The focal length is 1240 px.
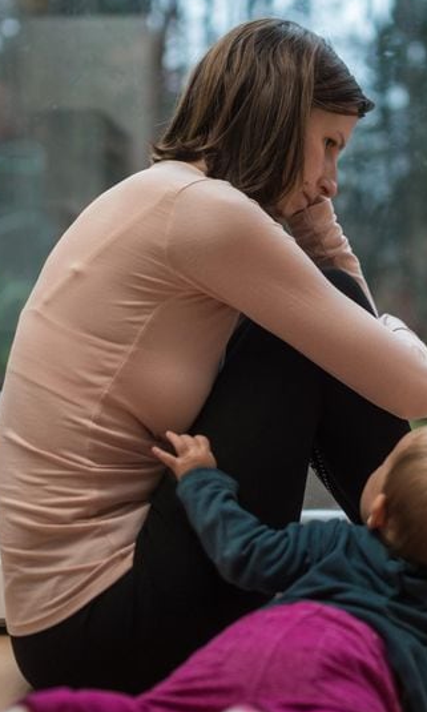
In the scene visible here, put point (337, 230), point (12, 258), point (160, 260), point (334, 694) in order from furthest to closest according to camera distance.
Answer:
1. point (12, 258)
2. point (337, 230)
3. point (160, 260)
4. point (334, 694)

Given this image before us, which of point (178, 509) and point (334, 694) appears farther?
point (178, 509)

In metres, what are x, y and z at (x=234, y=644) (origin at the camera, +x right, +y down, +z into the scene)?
(0.02, 0.28, 1.20)

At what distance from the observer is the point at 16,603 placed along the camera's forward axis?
4.64ft

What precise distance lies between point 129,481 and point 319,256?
41cm

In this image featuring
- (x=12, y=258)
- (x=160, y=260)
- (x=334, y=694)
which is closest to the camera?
(x=334, y=694)

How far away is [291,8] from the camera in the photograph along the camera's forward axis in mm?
1945

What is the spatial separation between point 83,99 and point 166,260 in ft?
2.28

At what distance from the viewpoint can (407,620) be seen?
4.20 ft

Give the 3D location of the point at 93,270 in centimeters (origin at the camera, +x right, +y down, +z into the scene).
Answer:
(-13, -10, 139)

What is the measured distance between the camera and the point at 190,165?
1438mm

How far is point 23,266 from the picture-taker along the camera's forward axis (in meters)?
1.98

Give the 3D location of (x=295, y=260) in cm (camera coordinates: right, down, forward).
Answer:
(9, -11, 136)

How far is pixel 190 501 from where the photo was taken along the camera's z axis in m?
1.34

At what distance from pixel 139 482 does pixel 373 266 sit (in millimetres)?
707

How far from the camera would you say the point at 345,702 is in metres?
1.13

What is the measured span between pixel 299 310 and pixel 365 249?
64 cm

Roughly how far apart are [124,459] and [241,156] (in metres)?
0.38

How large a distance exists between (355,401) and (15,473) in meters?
0.42

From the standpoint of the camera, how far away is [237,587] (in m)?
1.39

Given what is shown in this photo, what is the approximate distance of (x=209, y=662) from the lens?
1188 mm

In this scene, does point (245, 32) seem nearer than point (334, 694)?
No

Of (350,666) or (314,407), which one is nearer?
(350,666)
